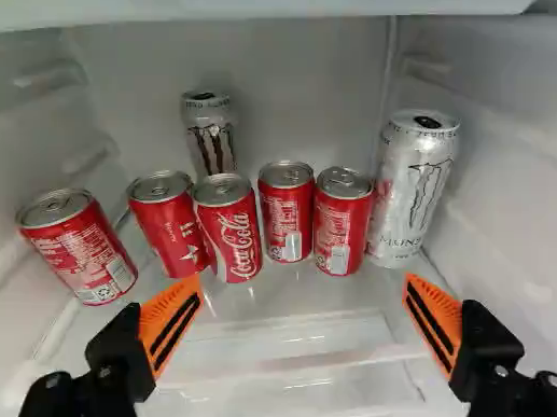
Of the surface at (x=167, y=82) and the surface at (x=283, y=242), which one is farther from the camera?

the surface at (x=167, y=82)

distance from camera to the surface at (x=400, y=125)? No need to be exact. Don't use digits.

twenty-one centimetres

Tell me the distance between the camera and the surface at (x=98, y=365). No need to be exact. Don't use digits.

ten centimetres

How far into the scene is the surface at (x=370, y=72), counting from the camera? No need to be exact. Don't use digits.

thirty-three centimetres

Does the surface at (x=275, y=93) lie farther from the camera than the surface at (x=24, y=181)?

yes

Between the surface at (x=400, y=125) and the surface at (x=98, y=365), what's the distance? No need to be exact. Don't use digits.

twenty-four centimetres

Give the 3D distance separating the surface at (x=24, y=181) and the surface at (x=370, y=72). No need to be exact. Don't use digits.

thirty-eight centimetres

